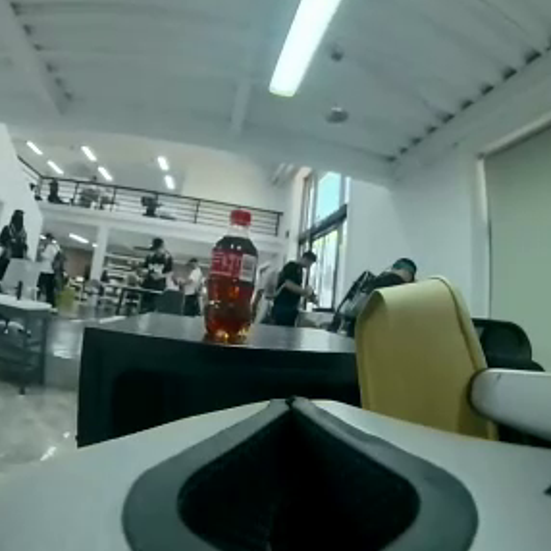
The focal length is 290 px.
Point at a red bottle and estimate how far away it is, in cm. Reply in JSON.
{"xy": [228, 289], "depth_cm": 33.4}
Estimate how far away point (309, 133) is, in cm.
285.2
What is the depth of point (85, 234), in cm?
419.9
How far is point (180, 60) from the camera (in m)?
1.967
